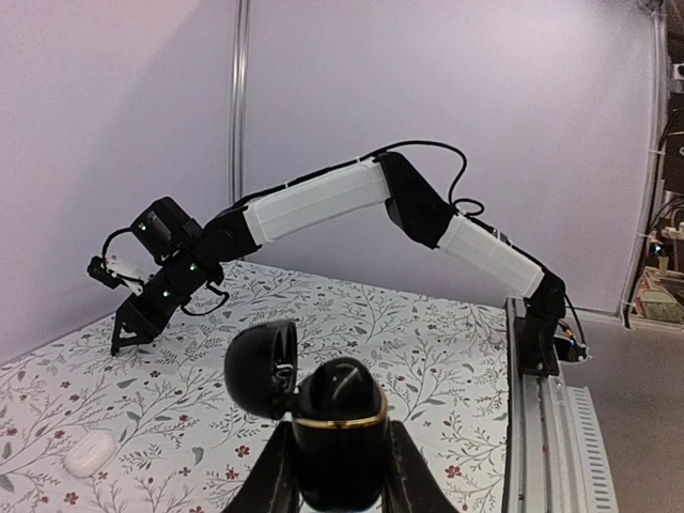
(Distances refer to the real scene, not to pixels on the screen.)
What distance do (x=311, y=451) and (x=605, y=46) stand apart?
0.886 metres

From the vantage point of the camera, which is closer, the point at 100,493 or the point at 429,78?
the point at 100,493

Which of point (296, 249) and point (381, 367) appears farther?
point (296, 249)

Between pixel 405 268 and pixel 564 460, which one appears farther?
pixel 405 268

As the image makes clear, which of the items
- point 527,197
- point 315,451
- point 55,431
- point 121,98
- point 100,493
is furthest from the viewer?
point 527,197

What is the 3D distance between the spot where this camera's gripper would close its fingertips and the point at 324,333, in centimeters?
53.0

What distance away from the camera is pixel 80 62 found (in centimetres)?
48.1

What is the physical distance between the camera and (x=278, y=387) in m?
0.070

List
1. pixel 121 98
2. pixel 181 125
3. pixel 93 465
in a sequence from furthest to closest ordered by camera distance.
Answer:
pixel 181 125
pixel 121 98
pixel 93 465

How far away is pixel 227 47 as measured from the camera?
834 mm

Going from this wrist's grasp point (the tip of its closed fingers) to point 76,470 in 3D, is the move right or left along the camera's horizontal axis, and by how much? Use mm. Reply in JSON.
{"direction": "left", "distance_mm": 270}

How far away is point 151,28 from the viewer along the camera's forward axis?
0.603 m

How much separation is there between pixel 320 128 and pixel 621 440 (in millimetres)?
859

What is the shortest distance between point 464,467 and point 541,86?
71.6 cm

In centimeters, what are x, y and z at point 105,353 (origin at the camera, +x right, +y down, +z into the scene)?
(-37.5, 16.3, 48.9)

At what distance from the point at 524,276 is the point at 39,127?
81.2 cm

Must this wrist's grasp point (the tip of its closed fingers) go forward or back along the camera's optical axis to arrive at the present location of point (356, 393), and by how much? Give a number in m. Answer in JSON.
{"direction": "back", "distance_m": 0.022}

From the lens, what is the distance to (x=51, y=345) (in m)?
0.477

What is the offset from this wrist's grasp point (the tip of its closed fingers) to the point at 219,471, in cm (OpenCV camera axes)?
(-12.2, 17.4, 22.0)

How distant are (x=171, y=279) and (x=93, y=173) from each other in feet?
1.061

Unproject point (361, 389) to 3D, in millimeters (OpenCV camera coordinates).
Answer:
(5, 29, 73)

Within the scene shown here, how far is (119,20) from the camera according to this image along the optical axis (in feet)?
1.721

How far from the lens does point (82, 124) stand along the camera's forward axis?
52.2 cm

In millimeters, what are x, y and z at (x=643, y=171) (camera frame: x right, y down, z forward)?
(655, -172, 580)

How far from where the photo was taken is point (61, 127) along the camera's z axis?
48.2cm

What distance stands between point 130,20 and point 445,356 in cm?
86.4

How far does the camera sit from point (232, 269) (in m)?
0.892
